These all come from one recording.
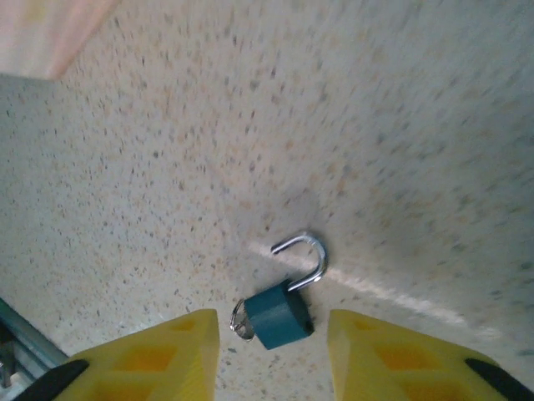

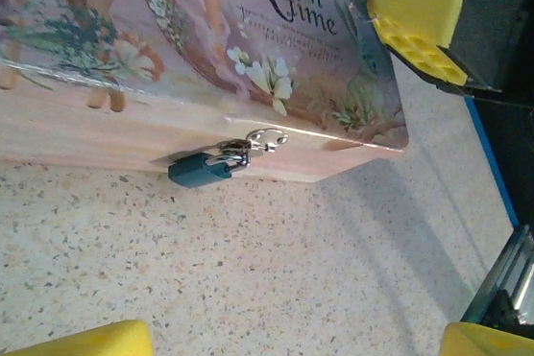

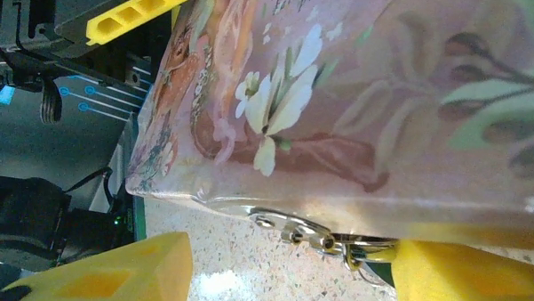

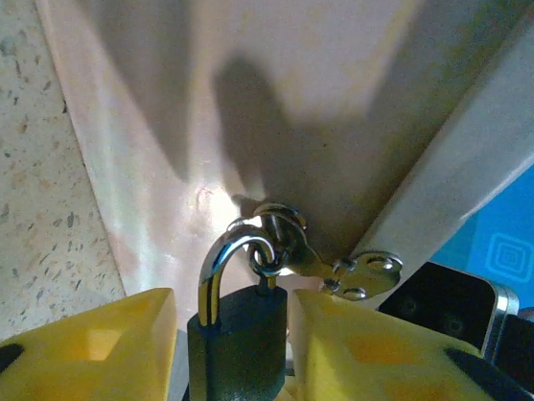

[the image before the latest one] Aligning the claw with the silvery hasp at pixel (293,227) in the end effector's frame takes 0.0 centimetres to the right and 2.2 centimetres up.
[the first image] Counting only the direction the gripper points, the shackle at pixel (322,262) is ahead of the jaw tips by 4.0 centimetres.
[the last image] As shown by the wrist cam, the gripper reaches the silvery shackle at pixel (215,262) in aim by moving up.
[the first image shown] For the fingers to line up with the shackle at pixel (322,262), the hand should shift 2.0 centimetres to the right.
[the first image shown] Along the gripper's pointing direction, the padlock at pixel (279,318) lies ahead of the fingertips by 3.3 centimetres.
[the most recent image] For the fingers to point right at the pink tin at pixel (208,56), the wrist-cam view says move up.
